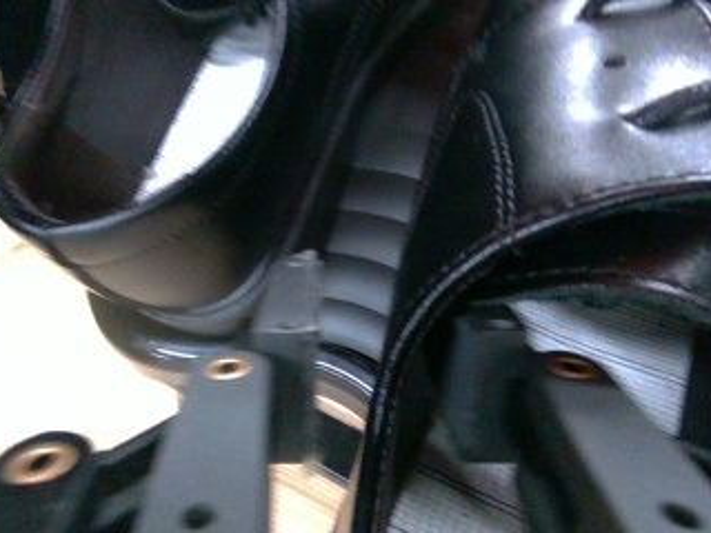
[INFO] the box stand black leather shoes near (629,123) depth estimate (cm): 7.7
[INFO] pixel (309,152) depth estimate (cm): 15.9
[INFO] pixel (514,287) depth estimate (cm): 7.8
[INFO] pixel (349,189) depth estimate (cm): 19.7
